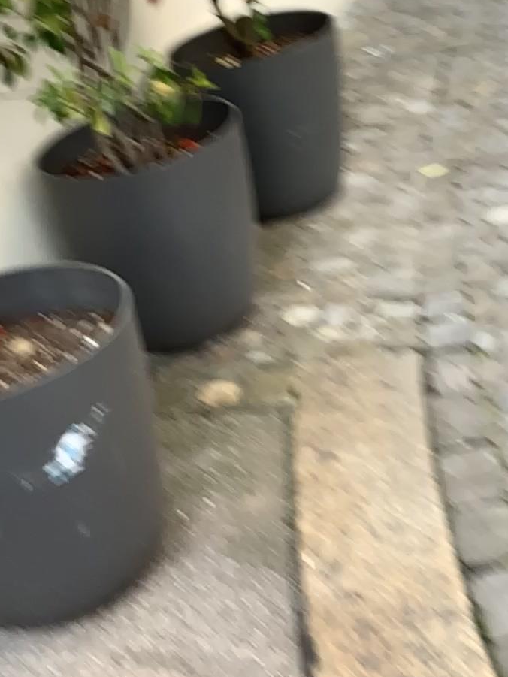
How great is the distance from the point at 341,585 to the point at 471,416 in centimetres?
58

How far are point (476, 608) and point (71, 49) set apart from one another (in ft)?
4.87

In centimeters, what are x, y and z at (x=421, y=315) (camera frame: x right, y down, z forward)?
(42, -6, 306)

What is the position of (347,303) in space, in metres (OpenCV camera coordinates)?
(0.25, -0.09, 3.19)

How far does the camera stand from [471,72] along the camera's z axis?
469cm

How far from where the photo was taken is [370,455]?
2562mm

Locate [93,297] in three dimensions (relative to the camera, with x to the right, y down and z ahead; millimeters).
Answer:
(-312, -79, 2344)

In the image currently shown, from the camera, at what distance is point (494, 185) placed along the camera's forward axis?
12.1 ft

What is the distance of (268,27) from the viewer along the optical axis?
354 cm

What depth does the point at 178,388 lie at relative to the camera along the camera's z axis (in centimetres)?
293

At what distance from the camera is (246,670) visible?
6.83 ft

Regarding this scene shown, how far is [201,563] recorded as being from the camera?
2358 millimetres

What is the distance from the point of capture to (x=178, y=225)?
9.64 feet

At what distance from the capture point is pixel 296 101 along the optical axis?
3.60 metres
